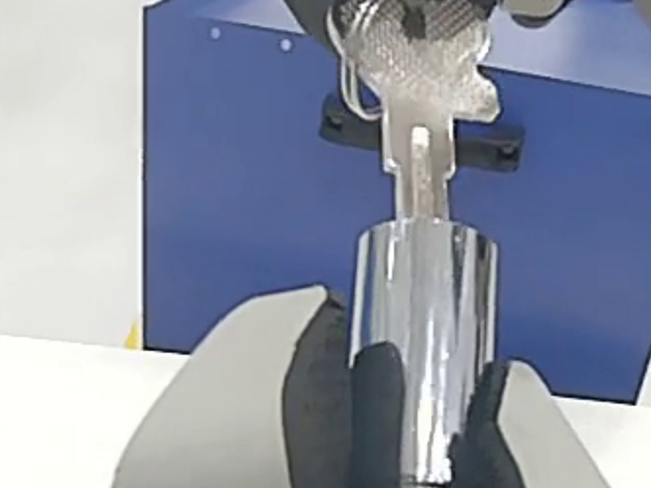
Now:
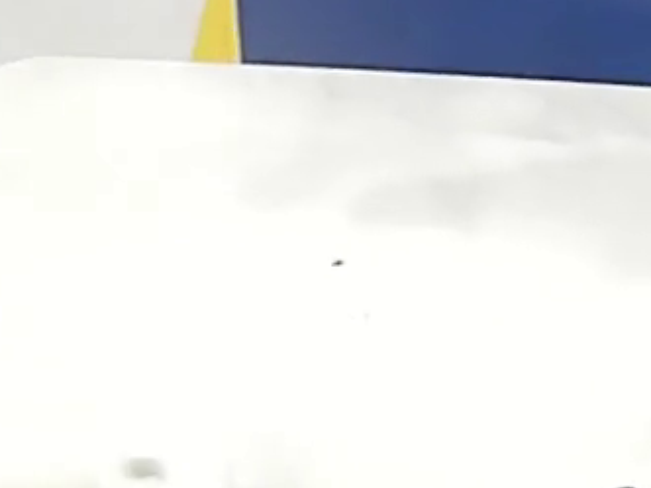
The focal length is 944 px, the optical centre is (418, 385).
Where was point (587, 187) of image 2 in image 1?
hidden
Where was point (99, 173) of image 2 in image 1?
out of view
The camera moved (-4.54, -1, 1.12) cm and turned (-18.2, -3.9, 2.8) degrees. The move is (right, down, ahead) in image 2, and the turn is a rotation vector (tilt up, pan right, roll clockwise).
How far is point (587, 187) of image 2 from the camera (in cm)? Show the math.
In image 1: hidden, so can't triangulate
Estimated depth ≈ 56.6 cm
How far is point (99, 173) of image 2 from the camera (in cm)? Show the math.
In image 1: out of view, so can't triangulate
Estimated depth ≈ 54.4 cm
